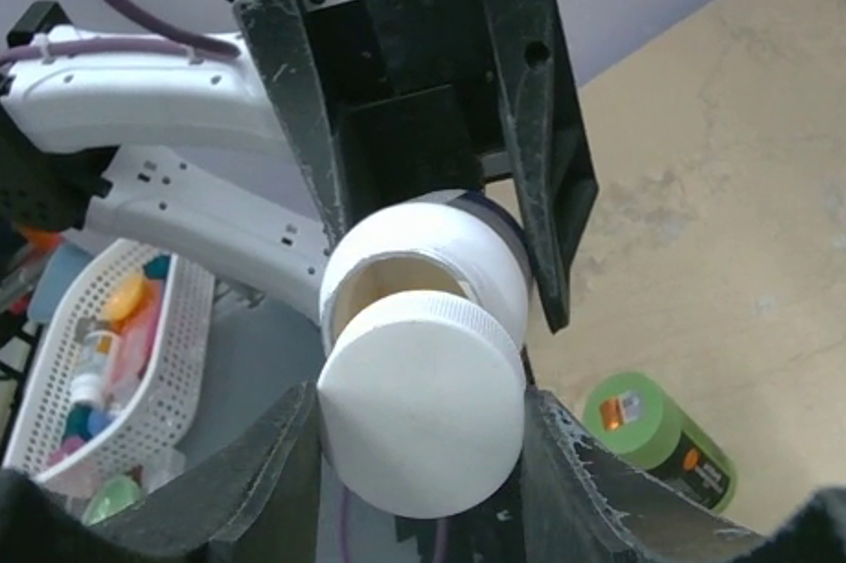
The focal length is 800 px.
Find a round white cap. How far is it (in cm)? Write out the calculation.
Position in the image: (422, 381)
Endpoints: (421, 291), (421, 517)
Size in pixels = 517 - 291 = 226 px
Physical size ≈ 4.2 cm
Distance = focal length * physical size / size in pixels = 800 * 4.2 / 226 = 14.9 cm
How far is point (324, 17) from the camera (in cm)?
27.4
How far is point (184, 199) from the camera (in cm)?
54.1
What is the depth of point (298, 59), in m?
0.256
